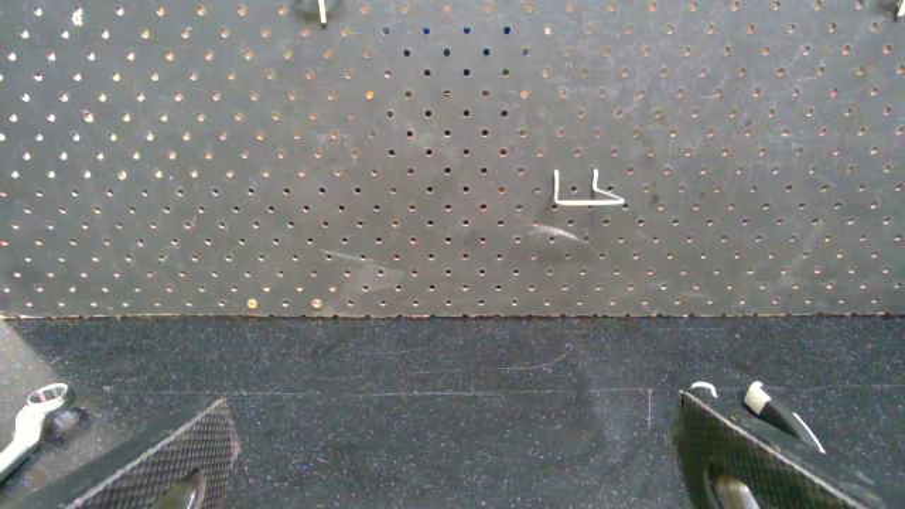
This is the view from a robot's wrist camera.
<question>If the gripper moved sideways into the silver wrench at (x=51, y=400), which side of the gripper, right or left, would trail behind the contact, as the camera sees it?</question>
<answer>Right</answer>
<question>Could the gripper sweep through the whole left half of the photo and hit the silver wrench at (x=51, y=400)?</question>
<answer>Yes</answer>
